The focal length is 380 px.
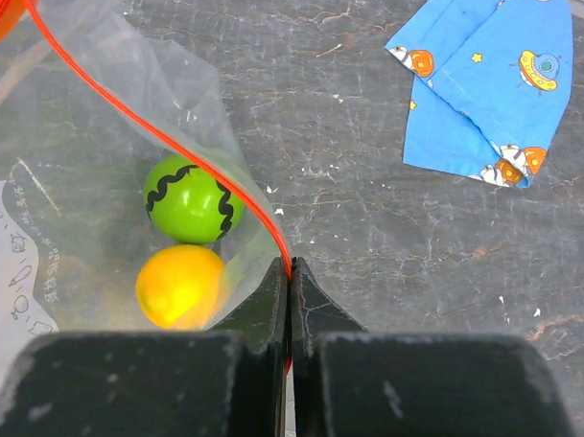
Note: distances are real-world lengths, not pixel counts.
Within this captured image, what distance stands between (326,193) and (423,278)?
13.9 centimetres

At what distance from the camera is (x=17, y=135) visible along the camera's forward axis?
355mm

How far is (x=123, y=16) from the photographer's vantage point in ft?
1.26

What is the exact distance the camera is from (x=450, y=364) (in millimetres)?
33

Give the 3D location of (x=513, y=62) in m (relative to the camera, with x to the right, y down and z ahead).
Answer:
(0.259, -0.182, 0.431)

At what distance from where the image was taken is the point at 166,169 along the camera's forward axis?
0.940 ft

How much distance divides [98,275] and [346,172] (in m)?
0.27

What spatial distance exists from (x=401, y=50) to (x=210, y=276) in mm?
331

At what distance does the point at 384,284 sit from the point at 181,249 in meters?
0.21

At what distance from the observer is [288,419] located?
8.7 cm

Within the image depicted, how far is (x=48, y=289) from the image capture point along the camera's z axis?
1.130 ft

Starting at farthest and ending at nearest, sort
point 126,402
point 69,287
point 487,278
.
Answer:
point 487,278, point 69,287, point 126,402

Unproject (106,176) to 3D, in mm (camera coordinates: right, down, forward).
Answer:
(-180, -41, 364)

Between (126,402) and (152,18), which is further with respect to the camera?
(152,18)

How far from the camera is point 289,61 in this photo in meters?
0.41

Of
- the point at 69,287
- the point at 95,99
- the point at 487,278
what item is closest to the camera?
the point at 69,287

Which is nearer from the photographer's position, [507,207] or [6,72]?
[6,72]

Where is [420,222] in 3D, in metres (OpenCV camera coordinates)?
(0.141, 0.005, 0.408)

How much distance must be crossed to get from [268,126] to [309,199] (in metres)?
0.09

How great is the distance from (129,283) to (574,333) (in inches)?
19.23

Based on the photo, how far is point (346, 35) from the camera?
0.42 m

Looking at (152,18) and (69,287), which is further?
(152,18)

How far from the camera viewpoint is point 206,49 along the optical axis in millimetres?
393
